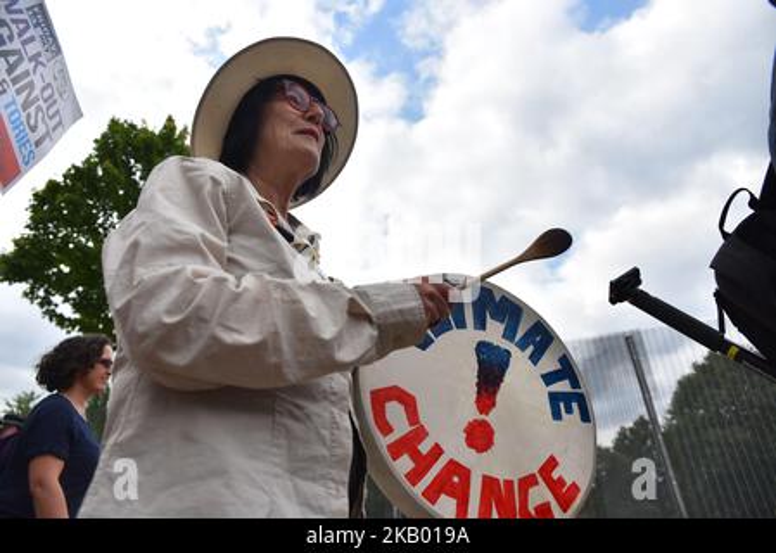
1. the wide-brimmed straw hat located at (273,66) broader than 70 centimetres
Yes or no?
No
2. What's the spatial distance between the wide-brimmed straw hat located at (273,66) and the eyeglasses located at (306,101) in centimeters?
Roughly 15 centimetres
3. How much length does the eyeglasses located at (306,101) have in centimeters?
Roughly 14 centimetres
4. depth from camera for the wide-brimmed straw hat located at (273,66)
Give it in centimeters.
Roughly 178 centimetres
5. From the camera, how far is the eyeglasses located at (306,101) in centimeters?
Roughly 169 centimetres
